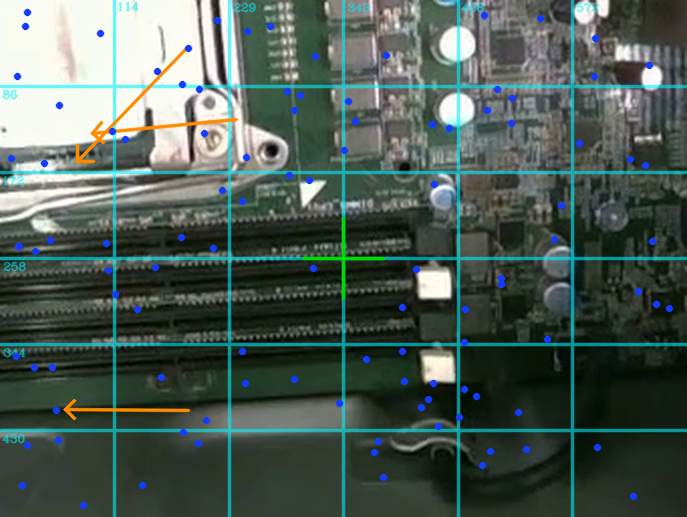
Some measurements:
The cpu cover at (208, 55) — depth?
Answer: 18.0cm
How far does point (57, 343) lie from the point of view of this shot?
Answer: 20.1cm
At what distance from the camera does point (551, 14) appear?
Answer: 18.5cm
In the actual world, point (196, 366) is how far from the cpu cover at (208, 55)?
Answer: 7.7cm
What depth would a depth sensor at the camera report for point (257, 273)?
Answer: 19.7cm
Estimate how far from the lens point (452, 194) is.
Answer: 18.8cm
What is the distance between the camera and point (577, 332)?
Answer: 20.7cm
